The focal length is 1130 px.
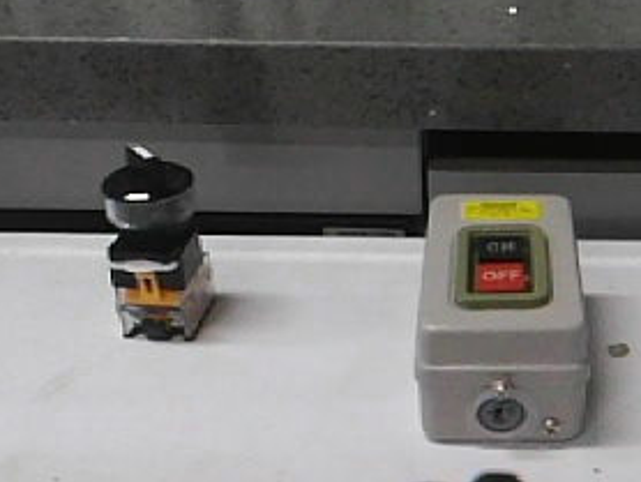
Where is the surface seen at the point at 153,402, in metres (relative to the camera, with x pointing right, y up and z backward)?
(-0.061, -0.059, -0.428)

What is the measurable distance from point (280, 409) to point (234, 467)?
0.034m

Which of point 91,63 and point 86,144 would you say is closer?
point 91,63

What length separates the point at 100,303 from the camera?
19.47 inches

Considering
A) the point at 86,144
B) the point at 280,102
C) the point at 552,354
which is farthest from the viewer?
the point at 86,144

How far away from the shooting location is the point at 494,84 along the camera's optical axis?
47.7cm

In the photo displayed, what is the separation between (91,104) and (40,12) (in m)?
0.059

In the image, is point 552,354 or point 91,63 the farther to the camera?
point 91,63

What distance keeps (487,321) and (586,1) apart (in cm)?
21.5

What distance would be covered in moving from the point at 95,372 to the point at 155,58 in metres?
0.139

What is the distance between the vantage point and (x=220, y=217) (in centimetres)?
54.9

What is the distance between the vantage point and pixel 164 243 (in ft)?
1.459

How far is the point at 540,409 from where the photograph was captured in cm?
37.7

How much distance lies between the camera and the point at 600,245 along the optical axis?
0.508 metres

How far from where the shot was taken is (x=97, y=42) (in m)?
0.500

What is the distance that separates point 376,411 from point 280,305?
8.6 cm

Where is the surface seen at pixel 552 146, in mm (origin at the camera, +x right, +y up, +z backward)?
(105, 43, -508)

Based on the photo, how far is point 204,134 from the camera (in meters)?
0.520

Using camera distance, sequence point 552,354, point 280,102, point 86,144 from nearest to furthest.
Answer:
point 552,354
point 280,102
point 86,144

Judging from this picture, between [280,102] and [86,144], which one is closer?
[280,102]

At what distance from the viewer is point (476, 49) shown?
47.2 centimetres

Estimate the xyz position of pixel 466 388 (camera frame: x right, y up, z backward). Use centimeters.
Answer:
(4.9, -4.9, -37.6)

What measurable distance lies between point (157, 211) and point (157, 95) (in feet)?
0.285
